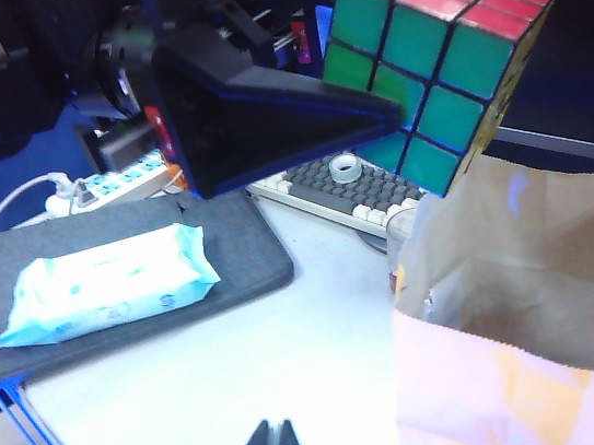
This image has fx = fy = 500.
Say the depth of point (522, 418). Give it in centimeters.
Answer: 18.1 centimeters
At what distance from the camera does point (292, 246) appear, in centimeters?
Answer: 70.3 centimeters
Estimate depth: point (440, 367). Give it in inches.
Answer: 7.5 inches
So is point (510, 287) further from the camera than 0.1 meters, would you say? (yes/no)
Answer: Yes
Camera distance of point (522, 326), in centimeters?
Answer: 31.8 centimeters
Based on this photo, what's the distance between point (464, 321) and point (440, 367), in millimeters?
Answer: 153 millimeters
